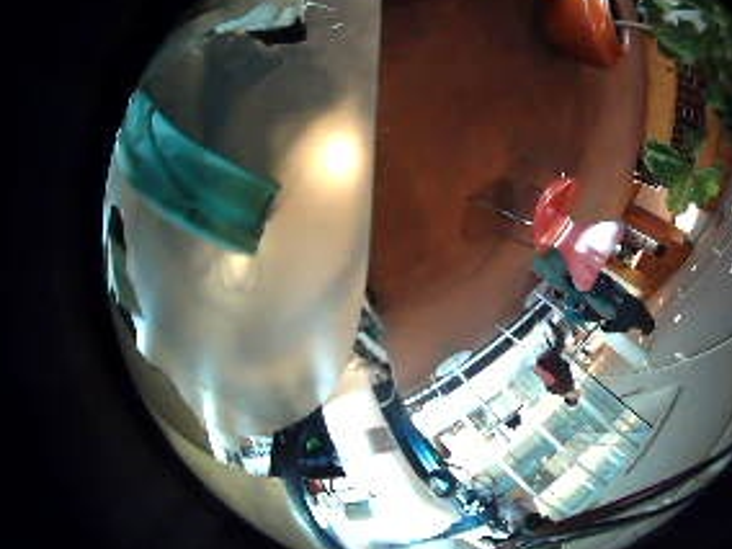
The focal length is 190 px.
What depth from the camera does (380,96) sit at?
0.601 meters

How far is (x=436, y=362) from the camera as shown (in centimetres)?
233.5

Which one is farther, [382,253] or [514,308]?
[514,308]

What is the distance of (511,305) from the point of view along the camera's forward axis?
2.106 m

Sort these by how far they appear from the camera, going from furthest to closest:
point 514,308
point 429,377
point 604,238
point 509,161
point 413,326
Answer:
point 429,377 → point 514,308 → point 413,326 → point 509,161 → point 604,238

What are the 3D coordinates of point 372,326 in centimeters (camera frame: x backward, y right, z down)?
(-90.1, 2.1, 22.9)

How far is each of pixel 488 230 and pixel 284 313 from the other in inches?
55.84

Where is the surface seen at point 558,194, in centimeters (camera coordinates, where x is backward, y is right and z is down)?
(-59.8, 96.5, -39.4)

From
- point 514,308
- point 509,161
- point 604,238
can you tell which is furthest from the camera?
point 514,308

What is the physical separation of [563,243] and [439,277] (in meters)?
0.886

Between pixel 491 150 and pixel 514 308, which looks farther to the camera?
pixel 514 308

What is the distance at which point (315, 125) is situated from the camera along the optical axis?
0.266 feet

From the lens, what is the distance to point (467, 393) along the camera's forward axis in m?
2.836

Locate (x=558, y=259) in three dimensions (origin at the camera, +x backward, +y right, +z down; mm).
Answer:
(-1496, 2176, -75)

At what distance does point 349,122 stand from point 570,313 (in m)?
2.830

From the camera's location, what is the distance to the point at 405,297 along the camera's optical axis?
1.390m

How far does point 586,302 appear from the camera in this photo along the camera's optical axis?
1211 mm

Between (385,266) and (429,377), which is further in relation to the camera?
(429,377)

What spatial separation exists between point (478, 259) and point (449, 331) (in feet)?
3.061

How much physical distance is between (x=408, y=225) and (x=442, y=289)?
26.64 inches

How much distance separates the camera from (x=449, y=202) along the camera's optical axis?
97.2 cm

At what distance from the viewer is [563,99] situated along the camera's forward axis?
1.621ft

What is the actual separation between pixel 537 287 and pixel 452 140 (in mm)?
2629
